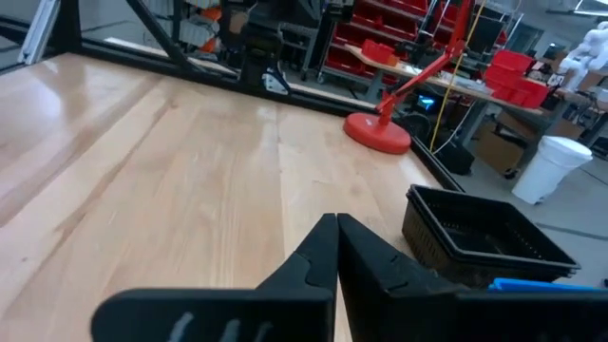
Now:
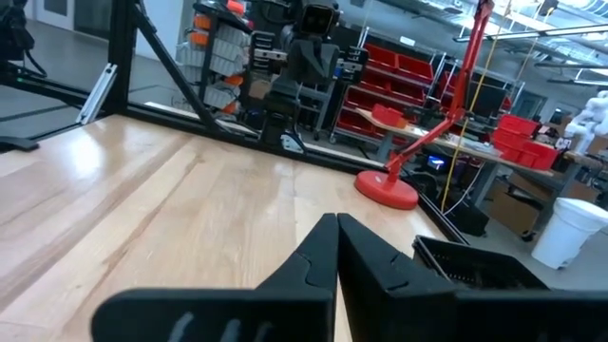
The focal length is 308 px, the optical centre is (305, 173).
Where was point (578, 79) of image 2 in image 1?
[578, 9]
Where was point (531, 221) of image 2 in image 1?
[515, 160]
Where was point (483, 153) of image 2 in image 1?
[475, 91]
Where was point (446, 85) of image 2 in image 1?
[440, 17]
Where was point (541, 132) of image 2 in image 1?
[534, 68]
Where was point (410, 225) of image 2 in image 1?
[402, 171]
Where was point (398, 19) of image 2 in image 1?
out of view
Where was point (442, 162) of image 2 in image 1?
[432, 102]
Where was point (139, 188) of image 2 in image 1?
[99, 140]
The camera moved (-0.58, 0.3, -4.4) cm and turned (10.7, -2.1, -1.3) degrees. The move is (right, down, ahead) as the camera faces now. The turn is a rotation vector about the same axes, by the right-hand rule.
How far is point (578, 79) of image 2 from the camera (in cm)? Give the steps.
Match in image 1: (578, 9)
Lens distortion: small
Without the rotation = (578, 9) rotated by (-10.7, 2.1, 1.3) degrees = (580, 79)
Disparity in x = 580 - 578 = 2 px, too small to triangulate
Depth by eye ~ 454.4 cm
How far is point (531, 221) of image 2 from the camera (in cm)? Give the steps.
Match in image 1: (515, 160)
Lens distortion: small
Without the rotation = (515, 160) rotated by (-10.7, 2.1, 1.3) degrees = (534, 223)
Disparity in x = 534 - 531 = 3 px, too small to triangulate
Depth by eye ~ 331.8 cm
